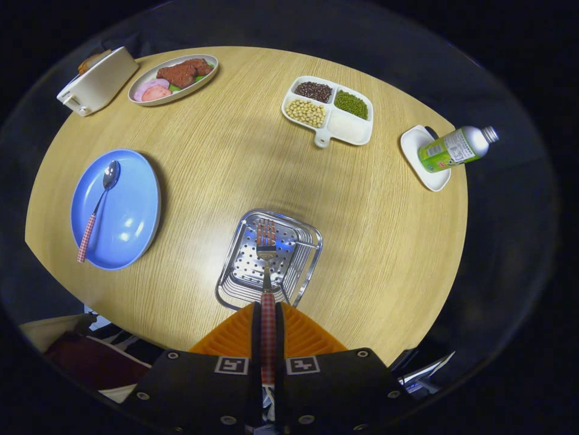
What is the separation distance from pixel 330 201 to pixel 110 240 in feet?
1.132

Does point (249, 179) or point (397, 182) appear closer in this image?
point (249, 179)

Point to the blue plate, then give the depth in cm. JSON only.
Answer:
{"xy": [130, 211], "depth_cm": 22.4}

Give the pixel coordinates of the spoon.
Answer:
(98, 208)

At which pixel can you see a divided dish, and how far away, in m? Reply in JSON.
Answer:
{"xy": [354, 129], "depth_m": 0.276}

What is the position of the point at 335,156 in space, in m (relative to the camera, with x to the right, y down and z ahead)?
(0.071, -0.105, 0.283)

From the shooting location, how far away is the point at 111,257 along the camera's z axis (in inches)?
8.07

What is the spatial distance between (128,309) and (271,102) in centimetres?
46.3

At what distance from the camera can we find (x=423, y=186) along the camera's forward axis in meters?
0.304

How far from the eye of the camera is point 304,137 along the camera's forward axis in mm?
280

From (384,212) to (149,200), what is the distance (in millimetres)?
351

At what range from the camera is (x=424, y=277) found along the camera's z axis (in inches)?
11.35

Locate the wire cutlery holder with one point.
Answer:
(312, 239)

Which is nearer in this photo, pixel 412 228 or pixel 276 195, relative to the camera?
pixel 276 195

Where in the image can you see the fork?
(267, 265)

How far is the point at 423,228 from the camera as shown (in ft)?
0.969

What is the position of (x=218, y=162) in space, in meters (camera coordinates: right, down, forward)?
(-0.099, -0.092, 0.259)

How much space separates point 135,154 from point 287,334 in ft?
1.039

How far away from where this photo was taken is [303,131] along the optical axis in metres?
0.281

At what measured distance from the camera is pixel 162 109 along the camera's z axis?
0.251 m

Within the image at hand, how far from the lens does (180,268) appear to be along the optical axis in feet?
0.760
